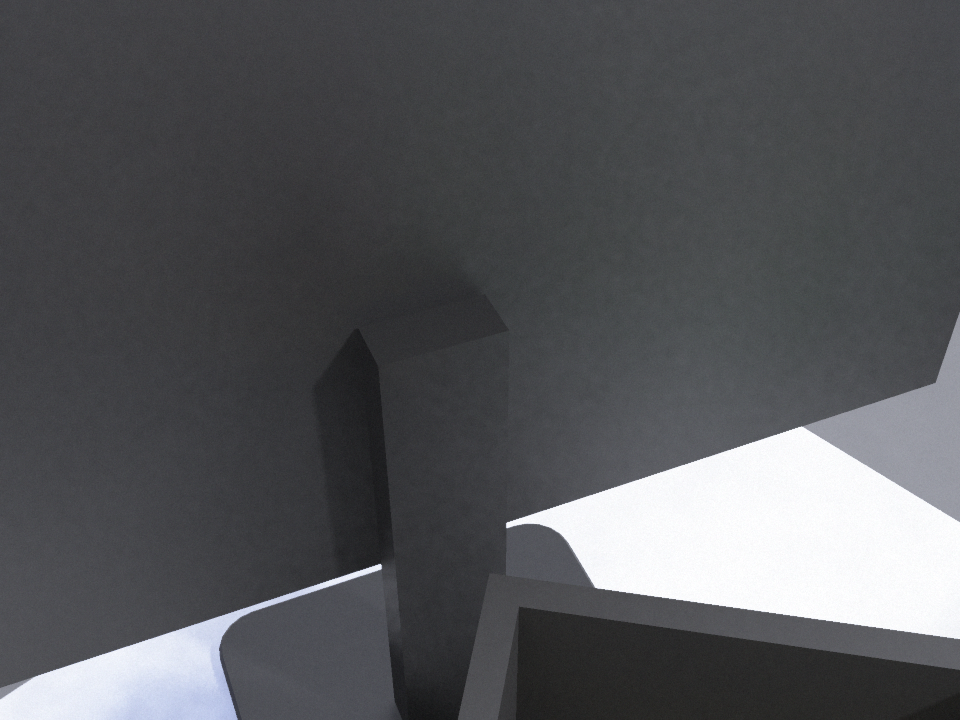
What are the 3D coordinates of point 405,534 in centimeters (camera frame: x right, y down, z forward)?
(-3.3, 7.8, 53.0)

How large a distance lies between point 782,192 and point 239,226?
0.242 meters

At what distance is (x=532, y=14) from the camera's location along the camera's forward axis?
419 millimetres

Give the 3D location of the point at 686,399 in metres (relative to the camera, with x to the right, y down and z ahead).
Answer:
(0.103, 0.020, 0.592)

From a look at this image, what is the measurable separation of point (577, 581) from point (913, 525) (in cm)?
22.4

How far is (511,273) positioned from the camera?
1.617 feet

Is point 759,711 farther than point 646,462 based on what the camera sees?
No

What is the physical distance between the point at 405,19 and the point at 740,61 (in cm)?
14.5

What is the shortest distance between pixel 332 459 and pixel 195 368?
0.282ft

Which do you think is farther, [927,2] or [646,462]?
[646,462]

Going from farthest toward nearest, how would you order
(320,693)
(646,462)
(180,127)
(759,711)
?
(320,693) > (646,462) > (759,711) > (180,127)

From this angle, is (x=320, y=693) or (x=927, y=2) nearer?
(x=927, y=2)

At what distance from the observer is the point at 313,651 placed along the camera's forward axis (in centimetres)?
68.2

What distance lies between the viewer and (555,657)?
0.466 m

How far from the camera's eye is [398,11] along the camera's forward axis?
0.398m

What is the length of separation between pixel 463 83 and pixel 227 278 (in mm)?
112

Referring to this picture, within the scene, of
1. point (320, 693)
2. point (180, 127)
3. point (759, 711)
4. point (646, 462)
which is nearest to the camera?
point (180, 127)

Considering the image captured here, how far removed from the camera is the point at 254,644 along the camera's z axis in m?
0.685

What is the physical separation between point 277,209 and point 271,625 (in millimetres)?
342

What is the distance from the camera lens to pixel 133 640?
21.41 inches

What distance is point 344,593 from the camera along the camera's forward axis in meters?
0.712

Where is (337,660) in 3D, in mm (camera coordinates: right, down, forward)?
(-81, 171, 677)

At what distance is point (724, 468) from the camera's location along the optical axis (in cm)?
79.8
